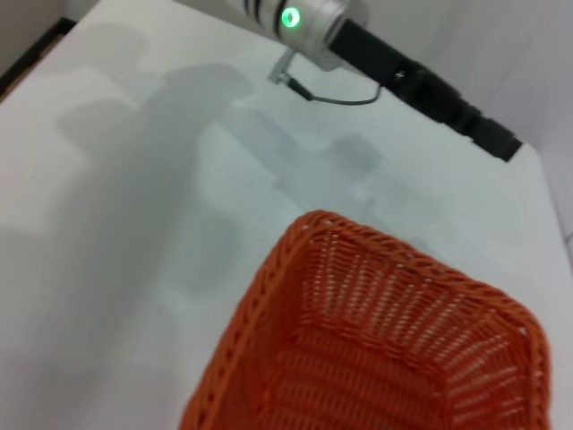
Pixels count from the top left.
Distance from camera: which is greater, the spot at pixel (x=515, y=315) or the spot at pixel (x=91, y=87)?
Answer: The spot at pixel (x=91, y=87).
Distance from camera: which is greater, the spot at pixel (x=116, y=155) or the spot at pixel (x=333, y=276)?
Answer: The spot at pixel (x=116, y=155).
Any idea how far the spot at pixel (x=333, y=276) is from the orange basket near (x=376, y=350)?
Answer: 6.8 centimeters.
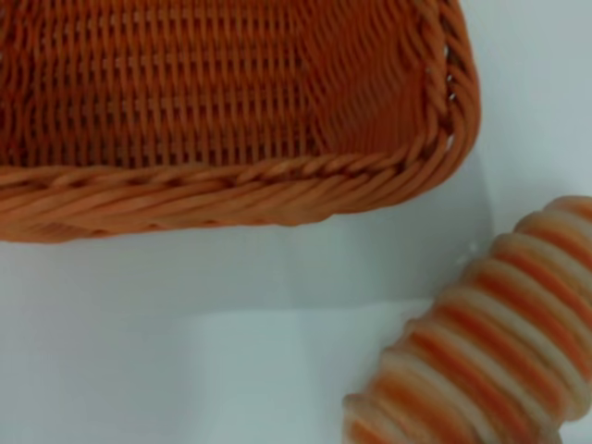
Distance from camera: which is greater, the spot at pixel (x=389, y=39) or the spot at pixel (x=164, y=256)?
Answer: The spot at pixel (x=164, y=256).
Any idea how far the spot at pixel (x=70, y=16) is from the spot at pixel (x=229, y=199)?
Answer: 16.7 centimeters.
